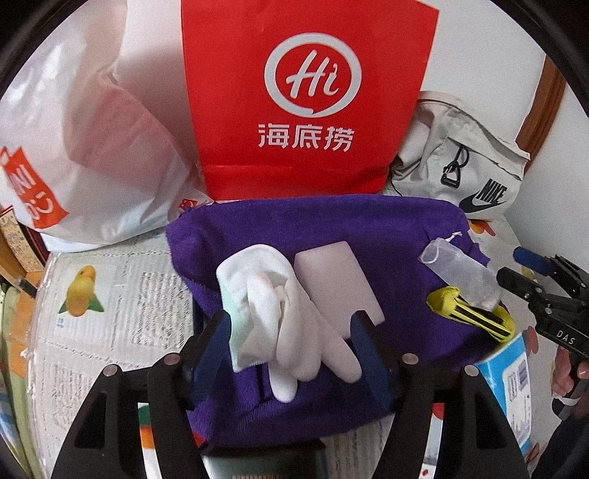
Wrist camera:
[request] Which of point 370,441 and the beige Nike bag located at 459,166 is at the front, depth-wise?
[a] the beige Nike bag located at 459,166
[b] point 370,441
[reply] [b] point 370,441
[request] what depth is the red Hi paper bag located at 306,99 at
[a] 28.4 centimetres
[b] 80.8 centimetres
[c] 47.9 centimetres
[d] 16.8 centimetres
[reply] [d] 16.8 centimetres
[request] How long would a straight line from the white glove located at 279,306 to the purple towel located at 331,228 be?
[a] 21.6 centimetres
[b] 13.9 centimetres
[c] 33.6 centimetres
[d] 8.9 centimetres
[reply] [b] 13.9 centimetres
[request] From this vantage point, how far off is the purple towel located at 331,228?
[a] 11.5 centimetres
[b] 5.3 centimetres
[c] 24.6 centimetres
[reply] [c] 24.6 centimetres
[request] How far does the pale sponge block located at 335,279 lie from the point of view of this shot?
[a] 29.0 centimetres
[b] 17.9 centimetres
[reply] [b] 17.9 centimetres
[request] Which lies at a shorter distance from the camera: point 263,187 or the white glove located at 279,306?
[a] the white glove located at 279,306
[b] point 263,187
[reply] [a] the white glove located at 279,306
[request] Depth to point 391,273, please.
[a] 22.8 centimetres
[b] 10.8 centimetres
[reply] [a] 22.8 centimetres
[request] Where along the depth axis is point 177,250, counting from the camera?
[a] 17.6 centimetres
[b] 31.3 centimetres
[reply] [a] 17.6 centimetres
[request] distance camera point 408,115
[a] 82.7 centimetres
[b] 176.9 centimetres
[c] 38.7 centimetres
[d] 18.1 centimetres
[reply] [d] 18.1 centimetres
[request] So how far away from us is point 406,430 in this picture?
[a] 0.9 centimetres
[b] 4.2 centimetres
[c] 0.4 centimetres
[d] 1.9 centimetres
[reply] [b] 4.2 centimetres
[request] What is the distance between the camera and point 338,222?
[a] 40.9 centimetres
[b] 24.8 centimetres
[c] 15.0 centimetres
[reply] [b] 24.8 centimetres
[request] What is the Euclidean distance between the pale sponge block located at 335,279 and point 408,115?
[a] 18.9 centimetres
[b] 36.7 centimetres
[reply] [a] 18.9 centimetres
